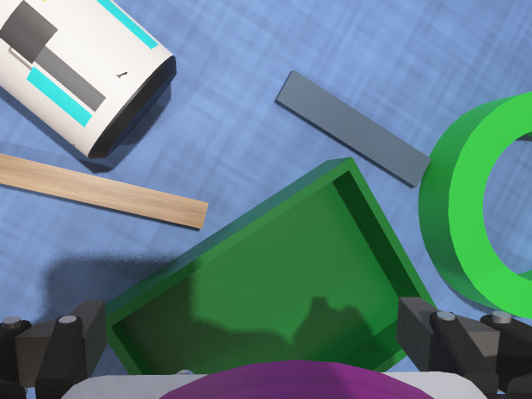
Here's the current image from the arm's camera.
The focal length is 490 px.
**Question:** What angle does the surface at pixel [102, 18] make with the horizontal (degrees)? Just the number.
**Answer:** 33

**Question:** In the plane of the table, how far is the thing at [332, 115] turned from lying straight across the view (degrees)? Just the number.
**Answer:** 29

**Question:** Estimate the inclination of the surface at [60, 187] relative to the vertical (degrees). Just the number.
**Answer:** 90

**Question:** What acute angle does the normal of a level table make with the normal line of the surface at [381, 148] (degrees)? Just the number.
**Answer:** 0

